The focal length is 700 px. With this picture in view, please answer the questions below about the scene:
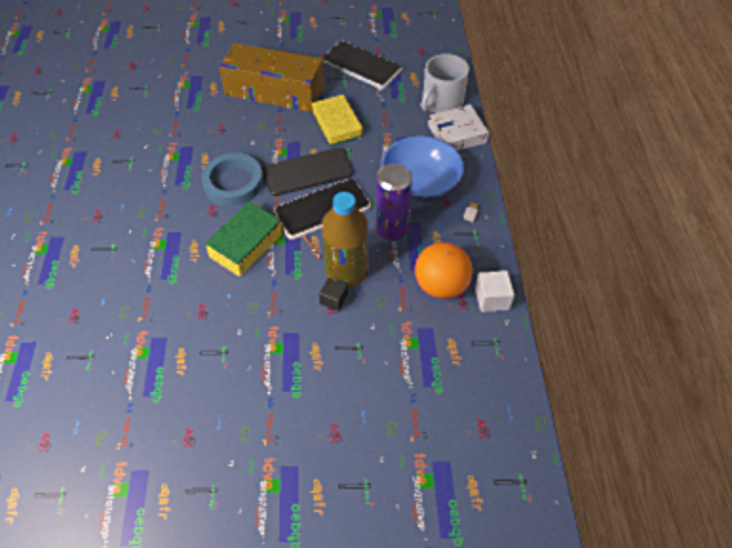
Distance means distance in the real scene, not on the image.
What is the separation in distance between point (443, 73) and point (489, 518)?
0.80m

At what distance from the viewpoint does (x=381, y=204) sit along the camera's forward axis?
106.3cm

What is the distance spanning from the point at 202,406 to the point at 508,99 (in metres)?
1.57

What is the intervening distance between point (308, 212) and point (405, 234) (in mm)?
166

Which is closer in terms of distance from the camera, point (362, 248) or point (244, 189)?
point (362, 248)

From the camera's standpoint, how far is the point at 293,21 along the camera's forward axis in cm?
145.9

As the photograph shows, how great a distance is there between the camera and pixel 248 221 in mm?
1105

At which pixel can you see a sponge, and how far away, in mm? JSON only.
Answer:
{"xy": [244, 238], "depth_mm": 1086}

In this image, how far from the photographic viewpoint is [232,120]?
1.29m

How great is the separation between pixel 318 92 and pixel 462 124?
0.928ft

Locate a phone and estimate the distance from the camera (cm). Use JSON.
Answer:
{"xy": [307, 172], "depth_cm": 120.5}

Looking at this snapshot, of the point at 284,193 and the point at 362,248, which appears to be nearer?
the point at 362,248

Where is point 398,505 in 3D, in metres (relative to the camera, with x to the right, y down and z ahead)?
(0.040, 0.290, 0.901)

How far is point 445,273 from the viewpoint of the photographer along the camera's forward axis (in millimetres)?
1013

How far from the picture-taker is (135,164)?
1.23 metres

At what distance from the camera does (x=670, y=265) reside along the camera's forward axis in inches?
72.40

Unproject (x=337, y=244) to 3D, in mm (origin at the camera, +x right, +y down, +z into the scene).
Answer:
(-41, -42, 989)

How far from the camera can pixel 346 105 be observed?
4.180ft
